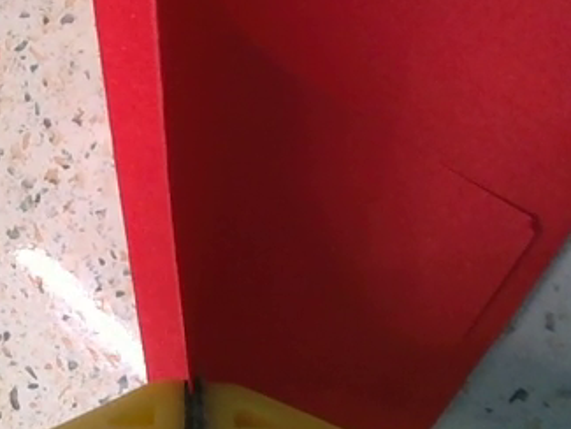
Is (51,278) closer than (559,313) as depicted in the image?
No

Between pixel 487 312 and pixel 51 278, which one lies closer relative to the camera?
pixel 487 312

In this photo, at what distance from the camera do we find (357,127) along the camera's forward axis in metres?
0.106

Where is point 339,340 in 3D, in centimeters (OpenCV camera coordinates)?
(0.8, 1.9, 10.7)

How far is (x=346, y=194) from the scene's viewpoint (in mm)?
106

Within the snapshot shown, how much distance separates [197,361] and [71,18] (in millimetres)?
68

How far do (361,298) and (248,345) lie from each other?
0.064 ft

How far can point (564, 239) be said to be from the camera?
3.96 inches

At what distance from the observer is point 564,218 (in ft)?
0.329

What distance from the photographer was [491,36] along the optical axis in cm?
10.1

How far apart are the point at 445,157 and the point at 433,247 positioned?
1.3 centimetres

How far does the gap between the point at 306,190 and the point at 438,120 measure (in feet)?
0.072

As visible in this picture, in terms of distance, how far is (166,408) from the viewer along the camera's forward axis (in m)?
0.082

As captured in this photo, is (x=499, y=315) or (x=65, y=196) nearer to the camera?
(x=499, y=315)

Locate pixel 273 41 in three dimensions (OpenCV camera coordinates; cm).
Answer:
(-0.2, -2.8, 10.9)

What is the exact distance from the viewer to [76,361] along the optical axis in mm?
124

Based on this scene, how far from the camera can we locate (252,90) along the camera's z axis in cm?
11.0

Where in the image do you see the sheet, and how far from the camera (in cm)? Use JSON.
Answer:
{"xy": [380, 88], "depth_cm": 10.5}
